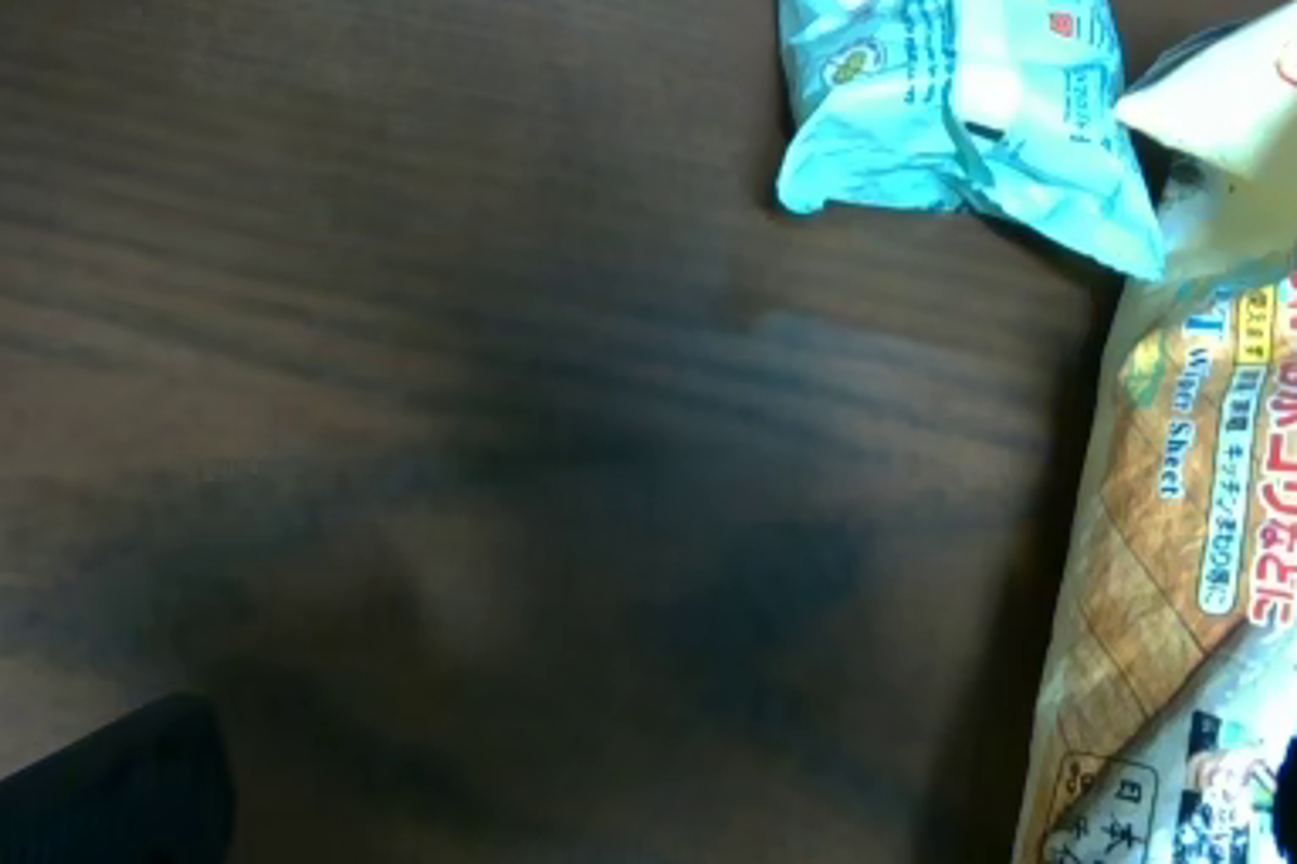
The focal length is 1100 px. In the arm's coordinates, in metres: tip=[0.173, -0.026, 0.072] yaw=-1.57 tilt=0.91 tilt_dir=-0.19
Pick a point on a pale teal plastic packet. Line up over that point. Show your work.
Pale teal plastic packet: pixel (953, 49)
Going straight down, the gripper lands at: (606, 811)
Error right in the picture ≈ 0.056 m
Error up in the picture ≈ 0.141 m
Picture right, in the arm's axes = (cos(yaw), sin(yaw)) = (cos(-1.57), sin(-1.57)) = (0.001, -1.000)
Picture up, in the arm's axes = (-sin(yaw), cos(yaw)) = (1.000, 0.001)
Move = error right × picture right + error up × picture up = 0.056 × (0.001, -1.000) + 0.141 × (1.000, 0.001) = (0.141, -0.056) m
New position = tip + move = (0.173, -0.026) + (0.141, -0.056) = (0.314, -0.082) m
Distance to move = √(0.141² + (-0.056)²) = 0.152 m
Lined up before the move (within 0.02 m)? 0.152 ≥ 0.02, so no
